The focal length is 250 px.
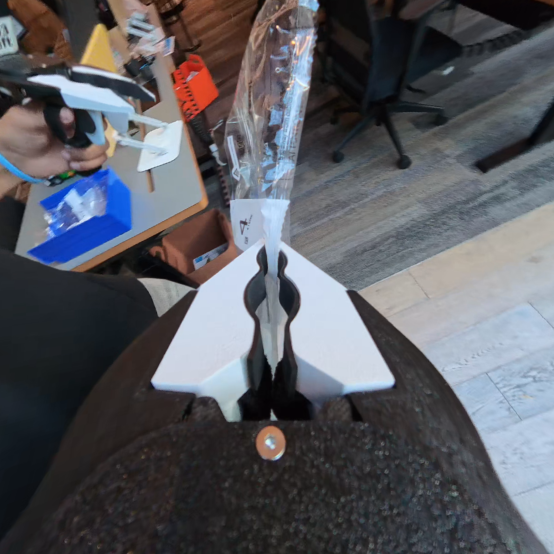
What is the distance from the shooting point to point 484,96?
1.494m

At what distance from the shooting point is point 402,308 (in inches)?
45.63

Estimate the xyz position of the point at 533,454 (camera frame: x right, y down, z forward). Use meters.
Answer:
(0.853, 0.588, 0.865)

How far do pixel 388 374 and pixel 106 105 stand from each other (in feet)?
1.083

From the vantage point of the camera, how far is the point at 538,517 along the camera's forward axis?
81.1 centimetres

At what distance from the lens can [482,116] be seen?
1447 millimetres

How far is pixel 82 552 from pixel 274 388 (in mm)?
93

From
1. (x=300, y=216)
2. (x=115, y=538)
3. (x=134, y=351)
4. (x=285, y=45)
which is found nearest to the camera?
(x=115, y=538)

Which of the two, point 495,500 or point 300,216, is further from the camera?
point 300,216

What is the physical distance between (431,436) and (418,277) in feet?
4.258

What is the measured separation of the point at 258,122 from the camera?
11.0cm

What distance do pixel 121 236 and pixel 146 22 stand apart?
2.049 metres

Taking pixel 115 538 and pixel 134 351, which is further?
pixel 134 351

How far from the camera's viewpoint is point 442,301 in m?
1.121

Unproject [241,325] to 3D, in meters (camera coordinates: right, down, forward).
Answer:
(-0.012, 0.015, 0.081)

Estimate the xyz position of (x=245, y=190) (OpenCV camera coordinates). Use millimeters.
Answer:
(-16, -43, 124)

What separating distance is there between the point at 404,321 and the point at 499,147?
1107 mm

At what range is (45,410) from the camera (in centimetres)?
19.9

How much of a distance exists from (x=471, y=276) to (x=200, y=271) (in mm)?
1247

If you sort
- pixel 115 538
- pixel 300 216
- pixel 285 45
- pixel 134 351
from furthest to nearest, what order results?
pixel 300 216 → pixel 285 45 → pixel 134 351 → pixel 115 538

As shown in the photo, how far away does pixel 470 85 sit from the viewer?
1.560 metres

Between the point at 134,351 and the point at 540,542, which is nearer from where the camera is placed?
the point at 540,542

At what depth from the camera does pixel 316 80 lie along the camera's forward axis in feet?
6.626
